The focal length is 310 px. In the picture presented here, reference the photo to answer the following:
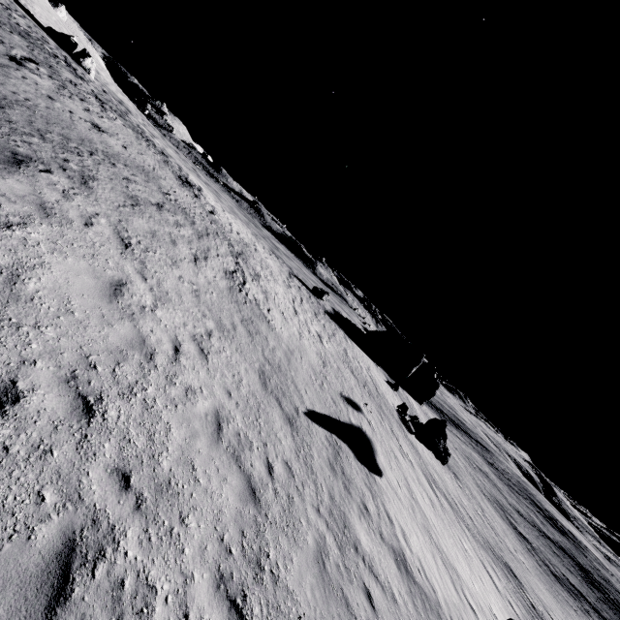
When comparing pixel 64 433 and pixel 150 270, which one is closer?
pixel 64 433

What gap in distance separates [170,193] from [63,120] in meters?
5.36

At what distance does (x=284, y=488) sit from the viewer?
816 centimetres

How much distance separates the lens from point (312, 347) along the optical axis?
2062cm

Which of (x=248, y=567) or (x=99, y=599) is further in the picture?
(x=248, y=567)

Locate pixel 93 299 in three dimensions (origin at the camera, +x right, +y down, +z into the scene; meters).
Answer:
(-4.80, -0.23, 6.88)

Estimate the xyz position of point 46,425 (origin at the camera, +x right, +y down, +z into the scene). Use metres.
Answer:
(-3.81, 1.68, 4.49)

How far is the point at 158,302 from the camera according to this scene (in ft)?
29.4

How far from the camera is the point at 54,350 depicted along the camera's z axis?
211 inches

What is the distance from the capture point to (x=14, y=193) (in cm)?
694

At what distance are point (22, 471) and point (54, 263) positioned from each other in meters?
4.46

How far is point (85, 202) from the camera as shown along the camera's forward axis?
9039 mm

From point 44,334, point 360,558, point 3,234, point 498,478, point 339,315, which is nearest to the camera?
point 44,334

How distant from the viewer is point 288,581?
20.4ft

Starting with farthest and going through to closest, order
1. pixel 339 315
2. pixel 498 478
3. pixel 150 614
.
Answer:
pixel 498 478
pixel 339 315
pixel 150 614

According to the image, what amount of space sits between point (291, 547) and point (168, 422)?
3.92 m

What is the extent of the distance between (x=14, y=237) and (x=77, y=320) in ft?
6.82

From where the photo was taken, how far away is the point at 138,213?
1145 cm

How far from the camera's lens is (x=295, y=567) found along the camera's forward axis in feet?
21.8

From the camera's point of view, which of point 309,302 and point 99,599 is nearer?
point 99,599

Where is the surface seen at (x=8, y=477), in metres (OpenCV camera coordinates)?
(-3.68, 2.04, 3.78)

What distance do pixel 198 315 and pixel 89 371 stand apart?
5.00m

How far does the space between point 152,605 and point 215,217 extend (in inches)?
863
